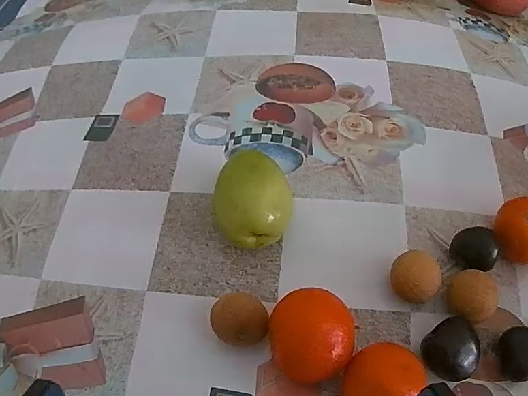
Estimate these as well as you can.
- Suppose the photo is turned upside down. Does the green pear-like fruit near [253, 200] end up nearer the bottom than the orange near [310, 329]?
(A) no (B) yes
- B
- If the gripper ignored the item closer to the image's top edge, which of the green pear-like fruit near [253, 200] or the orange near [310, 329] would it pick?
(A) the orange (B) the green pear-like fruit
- A
